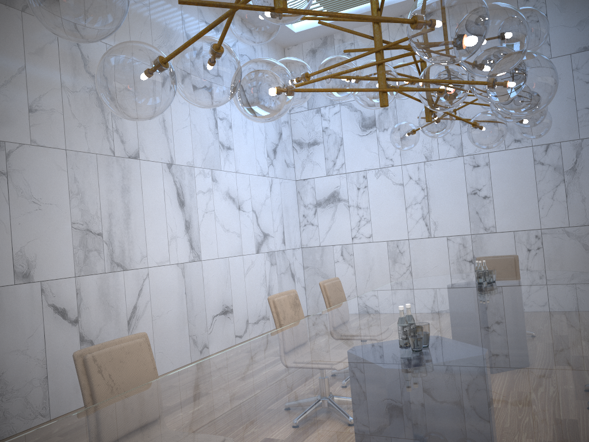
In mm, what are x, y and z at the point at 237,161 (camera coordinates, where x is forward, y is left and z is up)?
(7747, 869, 904)

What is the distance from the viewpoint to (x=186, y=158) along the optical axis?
21.9 ft

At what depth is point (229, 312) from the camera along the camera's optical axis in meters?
7.19

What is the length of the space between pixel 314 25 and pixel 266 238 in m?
3.73

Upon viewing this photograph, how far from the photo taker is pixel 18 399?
434 centimetres

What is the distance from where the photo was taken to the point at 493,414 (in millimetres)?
1600

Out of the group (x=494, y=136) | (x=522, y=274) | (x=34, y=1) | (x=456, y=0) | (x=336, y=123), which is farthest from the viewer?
(x=336, y=123)

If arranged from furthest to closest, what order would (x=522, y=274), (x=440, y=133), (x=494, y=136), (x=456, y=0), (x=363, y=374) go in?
(x=522, y=274)
(x=440, y=133)
(x=494, y=136)
(x=363, y=374)
(x=456, y=0)

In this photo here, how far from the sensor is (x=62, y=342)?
478 centimetres

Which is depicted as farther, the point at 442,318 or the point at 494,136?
the point at 494,136

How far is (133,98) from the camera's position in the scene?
175 centimetres

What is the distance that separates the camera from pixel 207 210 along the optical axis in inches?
274

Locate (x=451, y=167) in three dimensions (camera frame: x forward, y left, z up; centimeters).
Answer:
(820, -252, 86)

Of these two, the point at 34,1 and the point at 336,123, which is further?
the point at 336,123

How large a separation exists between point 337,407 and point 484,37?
1.39 m

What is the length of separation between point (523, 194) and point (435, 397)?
670cm

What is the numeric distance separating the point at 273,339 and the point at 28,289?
2.64 m

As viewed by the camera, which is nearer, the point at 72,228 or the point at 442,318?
the point at 442,318

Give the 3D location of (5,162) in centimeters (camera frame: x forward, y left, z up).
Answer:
(444, 252, 51)

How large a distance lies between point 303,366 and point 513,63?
5.18 ft

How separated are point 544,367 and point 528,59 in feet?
4.11

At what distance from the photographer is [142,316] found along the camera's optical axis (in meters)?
5.71

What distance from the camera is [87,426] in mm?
1817
